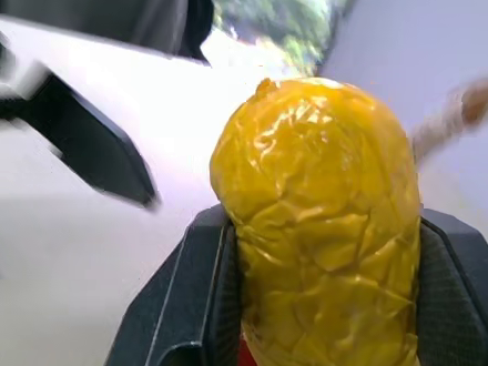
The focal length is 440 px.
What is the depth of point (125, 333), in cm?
6.1
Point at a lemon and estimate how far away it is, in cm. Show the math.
Pixel: (315, 174)
Opposite edges: (241, 264), (418, 225)
Size in the image = sqrt((418 - 241)^2 + (264 - 225)^2) = 181 px
Real size: about 3.3 cm
Depth = focal length * real size / size in the image = 440 * 3.3 / 181 = 8.0 cm
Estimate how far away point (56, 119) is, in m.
0.164
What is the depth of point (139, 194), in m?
0.161
